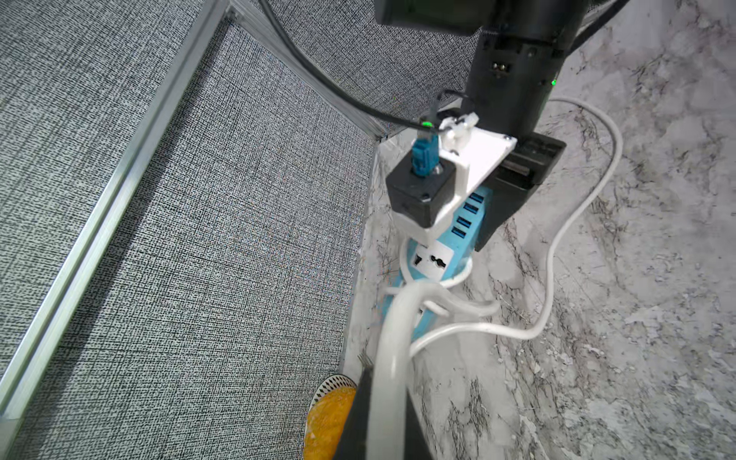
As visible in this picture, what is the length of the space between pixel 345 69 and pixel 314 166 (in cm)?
24.6

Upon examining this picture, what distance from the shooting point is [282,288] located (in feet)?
1.861

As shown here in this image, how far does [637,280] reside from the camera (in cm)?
30.0

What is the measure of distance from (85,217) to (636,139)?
2.548 ft

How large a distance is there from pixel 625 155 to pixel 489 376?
341 mm

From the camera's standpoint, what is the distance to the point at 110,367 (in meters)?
0.372

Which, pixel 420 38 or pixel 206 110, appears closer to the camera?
pixel 206 110

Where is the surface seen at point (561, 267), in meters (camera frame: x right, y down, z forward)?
(0.256, 0.043, 0.356)

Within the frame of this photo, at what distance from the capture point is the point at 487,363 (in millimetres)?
381

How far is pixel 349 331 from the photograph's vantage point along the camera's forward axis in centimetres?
60.9

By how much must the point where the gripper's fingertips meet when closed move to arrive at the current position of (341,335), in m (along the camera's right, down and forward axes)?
(-0.085, 0.186, 0.544)

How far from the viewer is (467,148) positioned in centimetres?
17.3

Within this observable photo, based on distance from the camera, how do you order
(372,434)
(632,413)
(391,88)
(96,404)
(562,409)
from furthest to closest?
(391,88)
(96,404)
(562,409)
(632,413)
(372,434)

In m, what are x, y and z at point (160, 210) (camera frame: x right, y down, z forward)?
(-0.366, -0.038, 0.435)

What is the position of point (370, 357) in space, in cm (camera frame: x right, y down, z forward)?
(-1.3, 24.2, 53.8)

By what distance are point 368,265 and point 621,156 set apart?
1.584 feet

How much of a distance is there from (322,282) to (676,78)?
26.66 inches

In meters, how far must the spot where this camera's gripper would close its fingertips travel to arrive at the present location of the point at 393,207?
0.092

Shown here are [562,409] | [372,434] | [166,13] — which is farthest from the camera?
[166,13]

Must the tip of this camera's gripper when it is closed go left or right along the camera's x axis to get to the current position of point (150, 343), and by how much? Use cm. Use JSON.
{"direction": "left", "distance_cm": 35.8}

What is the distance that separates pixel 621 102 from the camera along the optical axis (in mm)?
370

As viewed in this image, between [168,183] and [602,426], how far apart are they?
2.273ft

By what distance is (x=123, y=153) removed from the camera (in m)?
0.411

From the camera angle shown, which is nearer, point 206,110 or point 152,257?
point 152,257

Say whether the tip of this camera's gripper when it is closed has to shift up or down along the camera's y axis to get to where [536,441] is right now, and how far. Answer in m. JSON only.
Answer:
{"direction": "down", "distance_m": 0.188}

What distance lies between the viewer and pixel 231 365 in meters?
0.480

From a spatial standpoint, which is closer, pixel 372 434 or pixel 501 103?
pixel 372 434
